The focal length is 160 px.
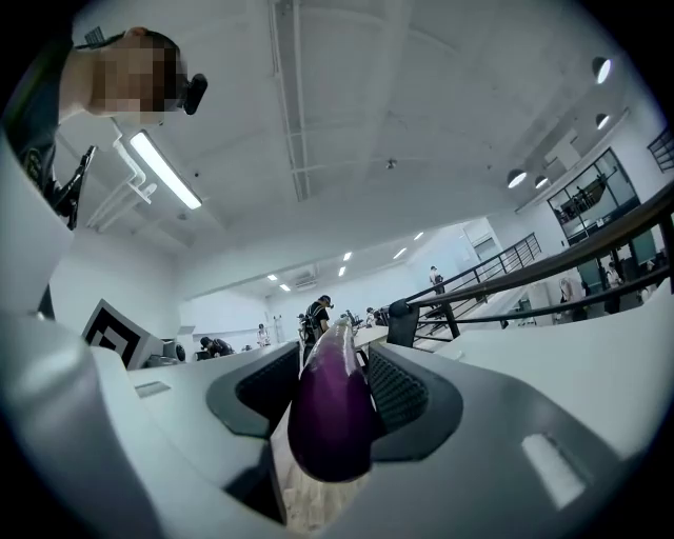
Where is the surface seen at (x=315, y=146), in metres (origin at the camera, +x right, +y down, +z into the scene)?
(-0.330, -1.840, 2.071)

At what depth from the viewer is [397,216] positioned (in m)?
3.076

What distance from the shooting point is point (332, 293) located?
5681mm

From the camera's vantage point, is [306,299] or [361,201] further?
[306,299]

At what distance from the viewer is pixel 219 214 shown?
2456 mm

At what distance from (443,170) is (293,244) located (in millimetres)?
4212

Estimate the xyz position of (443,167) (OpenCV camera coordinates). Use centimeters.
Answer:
(276.0, -257.5, 325.4)

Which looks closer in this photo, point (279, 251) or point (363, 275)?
point (279, 251)

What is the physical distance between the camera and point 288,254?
8.874ft

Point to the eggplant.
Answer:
(332, 405)

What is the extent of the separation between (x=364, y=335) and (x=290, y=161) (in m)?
2.820

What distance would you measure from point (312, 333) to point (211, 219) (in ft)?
8.682

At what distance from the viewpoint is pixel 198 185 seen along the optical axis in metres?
1.799

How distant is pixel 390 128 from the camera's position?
6.875ft

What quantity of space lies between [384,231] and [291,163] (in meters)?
2.059

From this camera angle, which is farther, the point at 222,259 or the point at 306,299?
the point at 306,299

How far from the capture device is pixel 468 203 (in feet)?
11.192

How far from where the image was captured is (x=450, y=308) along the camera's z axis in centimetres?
111.3
